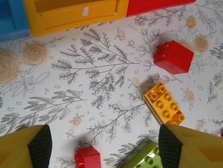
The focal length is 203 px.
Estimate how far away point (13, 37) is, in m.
0.205
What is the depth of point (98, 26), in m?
0.280
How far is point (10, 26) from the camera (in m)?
0.189
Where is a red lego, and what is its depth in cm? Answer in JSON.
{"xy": [88, 163], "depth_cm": 21.9}
